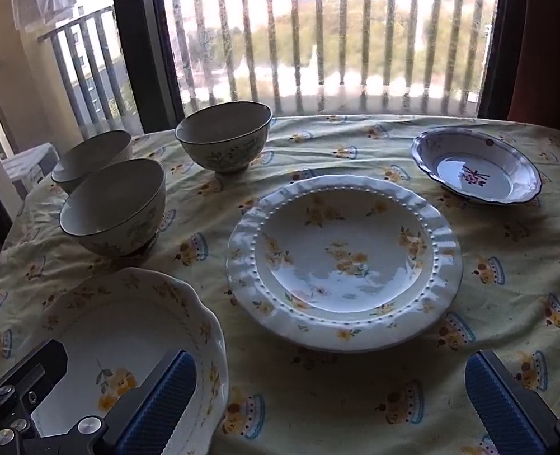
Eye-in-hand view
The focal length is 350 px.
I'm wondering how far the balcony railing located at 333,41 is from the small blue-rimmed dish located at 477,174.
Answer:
The Euclidean distance from the small blue-rimmed dish located at 477,174 to the balcony railing located at 333,41 measures 44.8 cm.
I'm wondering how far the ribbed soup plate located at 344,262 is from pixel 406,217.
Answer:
The Euclidean distance from pixel 406,217 to the ribbed soup plate located at 344,262 measures 7.5 cm.
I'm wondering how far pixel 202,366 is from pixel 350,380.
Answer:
The Euclidean distance from pixel 350,380 to pixel 202,366 measures 10.9 cm.
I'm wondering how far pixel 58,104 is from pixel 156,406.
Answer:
The Euclidean distance from pixel 156,406 to pixel 58,104 measures 269.9 cm.
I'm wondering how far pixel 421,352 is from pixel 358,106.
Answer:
The Euclidean distance from pixel 358,106 to pixel 421,352 measures 64.8 cm.
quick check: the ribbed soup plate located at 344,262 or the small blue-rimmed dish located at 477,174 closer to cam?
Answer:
Measured from the camera, the closer of the ribbed soup plate located at 344,262 and the small blue-rimmed dish located at 477,174 is the ribbed soup plate.
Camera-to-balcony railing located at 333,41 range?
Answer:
Looking through the camera, the balcony railing located at 333,41 is about 65.8 cm away.
